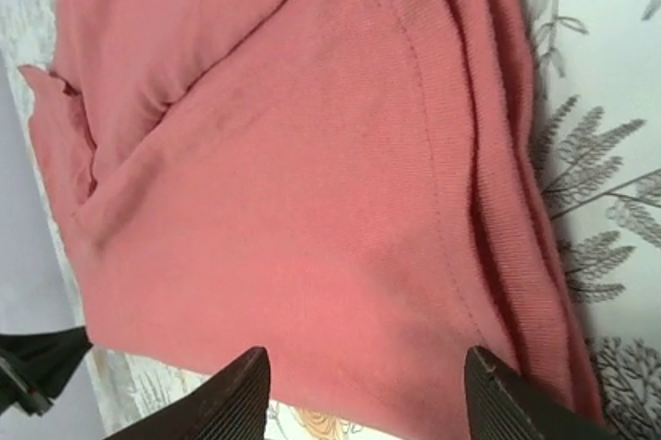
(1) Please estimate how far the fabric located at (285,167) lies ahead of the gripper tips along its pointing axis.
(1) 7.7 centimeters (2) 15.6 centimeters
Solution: 1
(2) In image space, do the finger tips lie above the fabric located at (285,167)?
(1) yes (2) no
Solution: 2
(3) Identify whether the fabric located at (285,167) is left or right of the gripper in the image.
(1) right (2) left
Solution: 2
